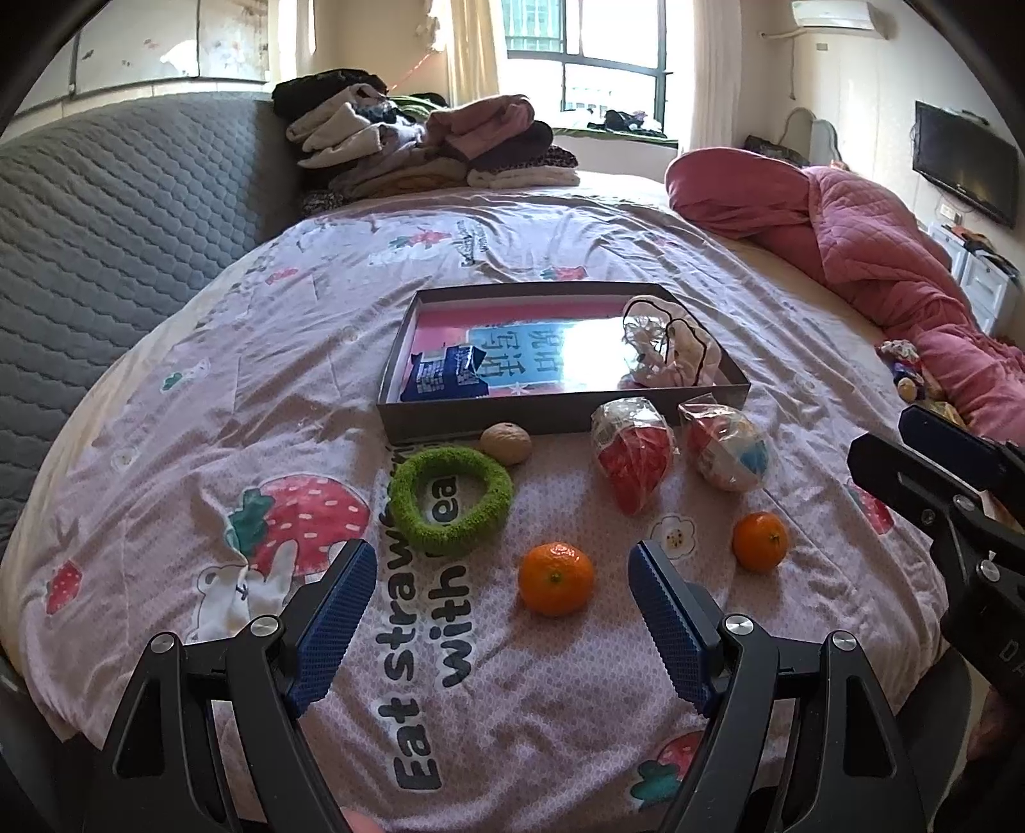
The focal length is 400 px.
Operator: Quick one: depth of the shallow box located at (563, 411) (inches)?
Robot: About 11.1 inches.
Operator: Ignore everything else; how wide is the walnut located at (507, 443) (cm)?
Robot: Probably around 3.3 centimetres.
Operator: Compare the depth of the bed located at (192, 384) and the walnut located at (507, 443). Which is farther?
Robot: The more distant is the bed.
